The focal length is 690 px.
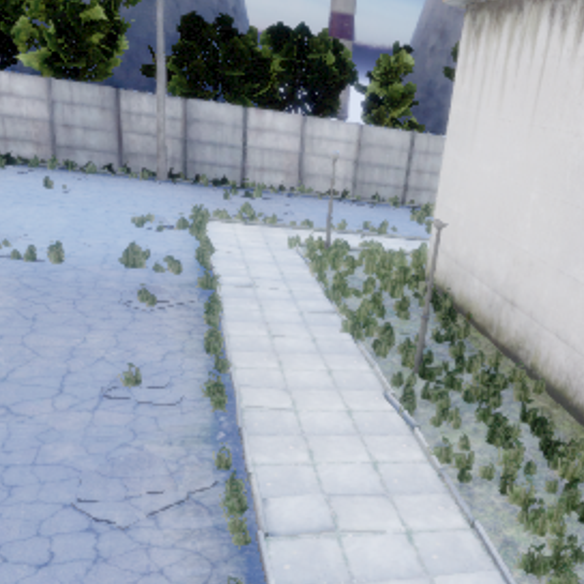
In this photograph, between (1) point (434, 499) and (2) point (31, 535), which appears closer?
(2) point (31, 535)

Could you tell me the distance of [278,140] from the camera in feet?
125

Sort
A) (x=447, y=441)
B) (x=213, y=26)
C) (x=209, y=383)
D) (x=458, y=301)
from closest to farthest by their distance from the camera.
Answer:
(x=447, y=441) < (x=209, y=383) < (x=458, y=301) < (x=213, y=26)

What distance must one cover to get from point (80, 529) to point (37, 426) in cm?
306

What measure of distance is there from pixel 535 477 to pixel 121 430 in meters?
6.93

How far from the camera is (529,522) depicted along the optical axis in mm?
9248

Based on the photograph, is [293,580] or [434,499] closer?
[293,580]

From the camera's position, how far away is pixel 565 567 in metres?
7.75

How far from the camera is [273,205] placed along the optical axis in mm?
34263

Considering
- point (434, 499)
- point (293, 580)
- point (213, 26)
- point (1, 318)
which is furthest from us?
point (213, 26)

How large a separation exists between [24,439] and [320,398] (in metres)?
5.13

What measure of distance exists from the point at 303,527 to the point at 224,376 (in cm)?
539

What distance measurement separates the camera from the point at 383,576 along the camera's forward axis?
26.8 feet

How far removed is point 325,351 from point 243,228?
1300cm

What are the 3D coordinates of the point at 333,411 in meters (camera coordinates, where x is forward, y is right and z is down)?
(12.90, 0.81, 2.28)

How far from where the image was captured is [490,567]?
841cm

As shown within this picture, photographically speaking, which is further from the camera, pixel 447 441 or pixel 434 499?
pixel 447 441

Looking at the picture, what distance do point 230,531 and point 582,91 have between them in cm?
1132

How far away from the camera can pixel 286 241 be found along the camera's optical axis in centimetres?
2693

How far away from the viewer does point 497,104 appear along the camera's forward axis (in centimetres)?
1859

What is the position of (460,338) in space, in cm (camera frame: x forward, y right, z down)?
(1618, 405, 112)

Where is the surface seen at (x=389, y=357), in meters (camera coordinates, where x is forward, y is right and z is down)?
(15.96, 2.31, 1.56)

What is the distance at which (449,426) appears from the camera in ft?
41.4
